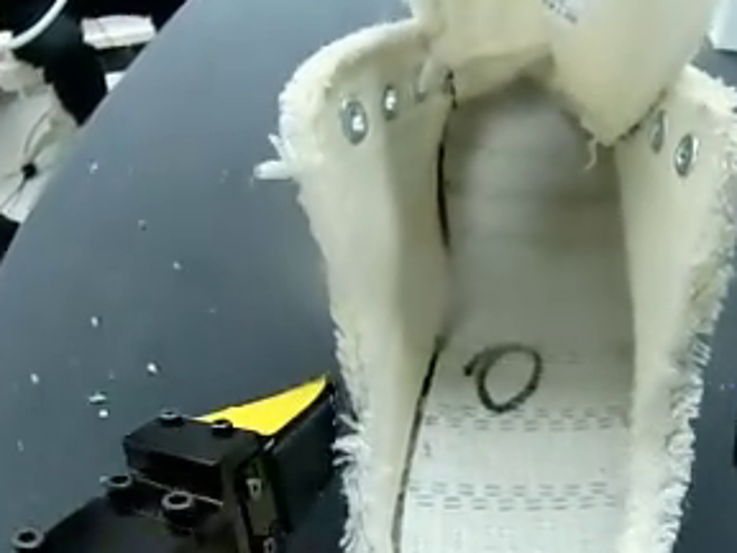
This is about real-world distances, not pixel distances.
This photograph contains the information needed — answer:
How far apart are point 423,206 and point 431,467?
0.08m

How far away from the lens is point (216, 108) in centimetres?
28.2

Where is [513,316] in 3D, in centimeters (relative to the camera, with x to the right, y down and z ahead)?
(4.7, 1.3, 17.4)

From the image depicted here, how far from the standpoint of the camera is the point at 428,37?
0.14m

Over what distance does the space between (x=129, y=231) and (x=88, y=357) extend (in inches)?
2.48

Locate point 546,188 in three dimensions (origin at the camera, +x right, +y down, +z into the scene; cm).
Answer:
(7.0, -3.5, 20.3)

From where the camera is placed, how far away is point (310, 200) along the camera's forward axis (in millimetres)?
112

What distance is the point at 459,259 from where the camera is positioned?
0.629 ft

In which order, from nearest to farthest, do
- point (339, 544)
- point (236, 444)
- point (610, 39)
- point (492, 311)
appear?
point (236, 444) → point (610, 39) → point (339, 544) → point (492, 311)

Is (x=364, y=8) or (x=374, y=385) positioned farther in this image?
(x=364, y=8)

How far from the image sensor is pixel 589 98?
143mm

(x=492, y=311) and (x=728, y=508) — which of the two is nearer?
(x=728, y=508)

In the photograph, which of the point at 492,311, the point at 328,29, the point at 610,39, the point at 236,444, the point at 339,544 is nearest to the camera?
the point at 236,444

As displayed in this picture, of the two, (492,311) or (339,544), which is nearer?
(339,544)

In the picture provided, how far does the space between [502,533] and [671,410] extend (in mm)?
62

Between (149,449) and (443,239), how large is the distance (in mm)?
134

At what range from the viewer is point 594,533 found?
4.92 inches

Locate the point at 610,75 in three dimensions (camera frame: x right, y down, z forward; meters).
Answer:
(0.064, -0.055, 0.129)

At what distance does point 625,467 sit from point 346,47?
13.3 centimetres

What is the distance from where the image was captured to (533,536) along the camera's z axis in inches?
5.07

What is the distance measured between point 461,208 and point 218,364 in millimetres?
109

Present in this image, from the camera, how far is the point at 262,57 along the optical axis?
1.015ft

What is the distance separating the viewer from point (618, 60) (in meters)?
0.12
